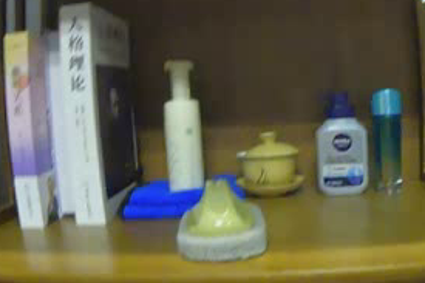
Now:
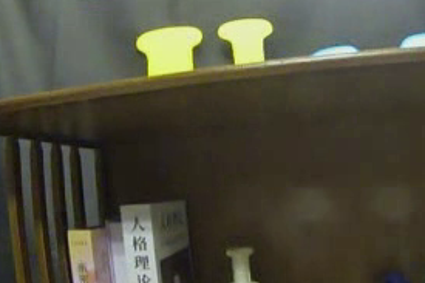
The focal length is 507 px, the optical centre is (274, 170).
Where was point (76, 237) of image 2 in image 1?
[12, 42]
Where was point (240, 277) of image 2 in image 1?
[178, 93]
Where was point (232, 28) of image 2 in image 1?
out of view
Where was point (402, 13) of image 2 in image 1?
out of view
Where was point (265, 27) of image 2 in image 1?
out of view
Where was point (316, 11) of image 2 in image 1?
out of view
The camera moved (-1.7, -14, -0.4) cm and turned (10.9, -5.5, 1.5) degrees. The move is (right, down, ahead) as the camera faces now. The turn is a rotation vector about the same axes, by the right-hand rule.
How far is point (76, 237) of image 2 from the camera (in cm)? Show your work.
Same point in image 1: (12, 42)
Lens distortion: too large to triangulate
Depth by eye ≈ 53.1 cm
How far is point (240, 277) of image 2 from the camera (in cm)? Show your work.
Same point in image 1: (178, 93)
Lens distortion: too large to triangulate
Depth by eye ≈ 62.6 cm
